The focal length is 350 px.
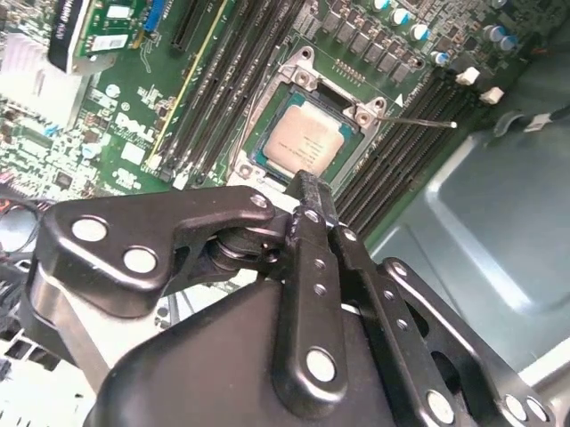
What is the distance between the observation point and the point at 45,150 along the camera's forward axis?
0.805ft

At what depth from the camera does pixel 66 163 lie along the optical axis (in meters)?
0.250

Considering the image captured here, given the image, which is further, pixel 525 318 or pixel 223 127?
pixel 223 127

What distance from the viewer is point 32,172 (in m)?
0.253

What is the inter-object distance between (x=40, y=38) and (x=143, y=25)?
0.070 m

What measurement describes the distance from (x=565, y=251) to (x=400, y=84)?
0.433 feet

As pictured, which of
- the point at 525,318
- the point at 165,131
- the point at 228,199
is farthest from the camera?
the point at 165,131

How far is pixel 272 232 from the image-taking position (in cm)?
11.0

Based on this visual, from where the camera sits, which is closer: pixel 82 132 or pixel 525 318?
pixel 525 318

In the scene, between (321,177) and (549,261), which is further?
(321,177)

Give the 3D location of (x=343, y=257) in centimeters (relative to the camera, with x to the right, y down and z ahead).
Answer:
(1.9, 1.5, 11.3)

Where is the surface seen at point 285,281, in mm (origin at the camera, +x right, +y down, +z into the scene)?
(0, 17, 87)

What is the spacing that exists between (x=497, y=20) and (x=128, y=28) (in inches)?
8.28

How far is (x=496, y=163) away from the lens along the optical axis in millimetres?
210

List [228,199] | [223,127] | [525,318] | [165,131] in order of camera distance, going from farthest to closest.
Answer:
[223,127] > [165,131] > [525,318] > [228,199]

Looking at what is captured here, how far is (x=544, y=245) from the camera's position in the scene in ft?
0.518

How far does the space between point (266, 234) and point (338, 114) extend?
0.477ft

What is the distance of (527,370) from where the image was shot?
0.414ft

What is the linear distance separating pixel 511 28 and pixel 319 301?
0.738 feet

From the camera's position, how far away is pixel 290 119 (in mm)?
227

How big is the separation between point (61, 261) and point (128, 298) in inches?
0.55

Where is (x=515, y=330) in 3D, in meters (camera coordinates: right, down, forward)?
(0.097, 0.050, 0.147)

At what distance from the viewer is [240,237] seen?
0.108 m
